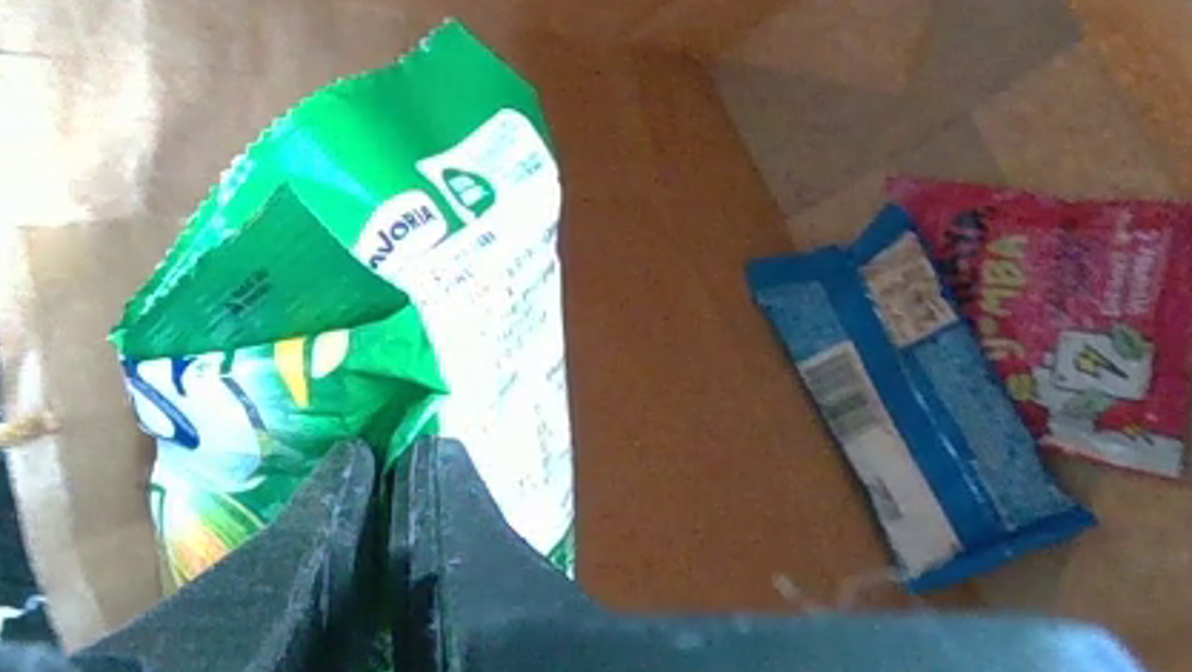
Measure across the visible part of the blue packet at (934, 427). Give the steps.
Physical size ≈ 11.9 cm
Edges: (842, 250), (1003, 560)
Apparent size = √((1003 − 842)² + (560 − 250)²) = 349 px
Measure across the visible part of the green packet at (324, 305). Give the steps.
Physical size ≈ 5.8 cm
Edges: (123, 314), (557, 295)
Apparent size = √((557 − 123)² + (314 − 295)²) = 434 px
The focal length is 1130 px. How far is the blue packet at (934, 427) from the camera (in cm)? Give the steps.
Depth = focal length × physical size ÷ apparent size = 1130 × 11.9 ÷ 349 = 38.5 cm
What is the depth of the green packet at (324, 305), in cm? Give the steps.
Depth = focal length × physical size ÷ apparent size = 1130 × 5.8 ÷ 434 = 15.1 cm
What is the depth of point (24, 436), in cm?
20.4
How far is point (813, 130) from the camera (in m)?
0.419
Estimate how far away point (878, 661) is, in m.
0.034
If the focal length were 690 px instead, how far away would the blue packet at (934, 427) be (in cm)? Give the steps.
Depth = focal length × physical size ÷ apparent size = 690 × 11.9 ÷ 349 = 23.5 cm
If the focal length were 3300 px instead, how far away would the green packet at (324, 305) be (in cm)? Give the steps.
Depth = focal length × physical size ÷ apparent size = 3300 × 5.8 ÷ 434 = 44.1 cm
